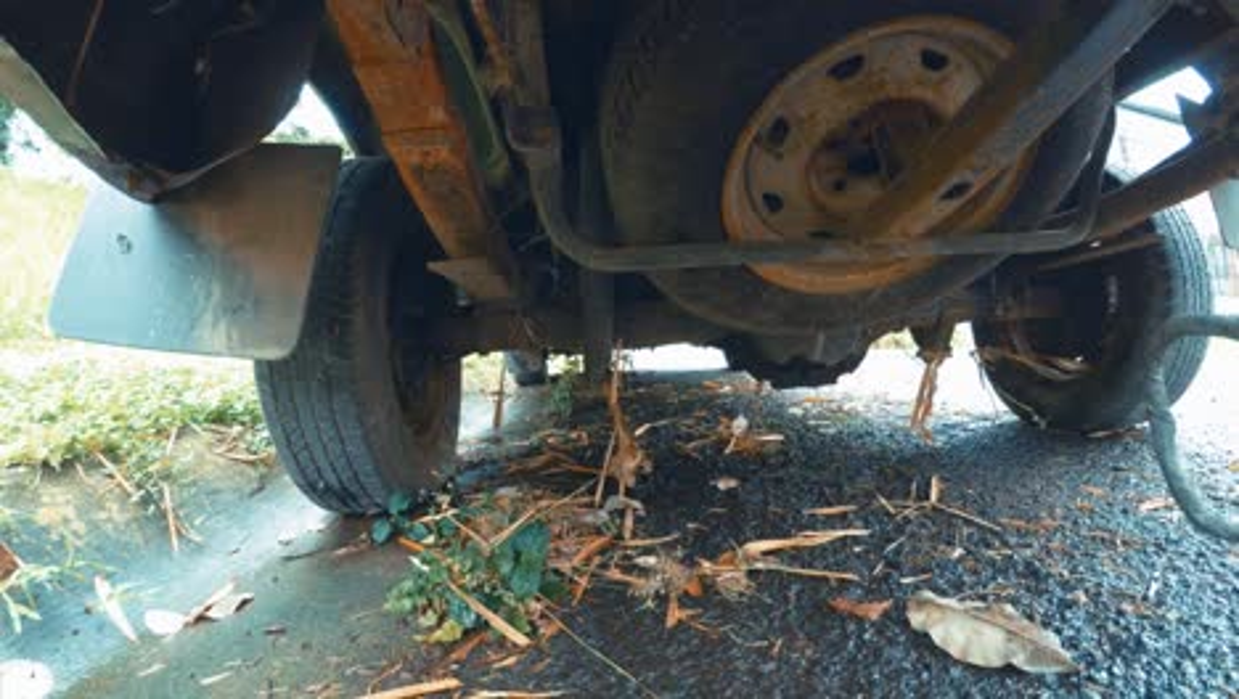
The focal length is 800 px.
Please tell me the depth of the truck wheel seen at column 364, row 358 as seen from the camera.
Looks like 139cm.
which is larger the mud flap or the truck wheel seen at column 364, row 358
The truck wheel.
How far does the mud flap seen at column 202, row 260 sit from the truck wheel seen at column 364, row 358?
I'd say 31cm.
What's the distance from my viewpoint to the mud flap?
It's roughly 117cm from the lens.
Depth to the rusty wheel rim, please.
Depth: 107cm.
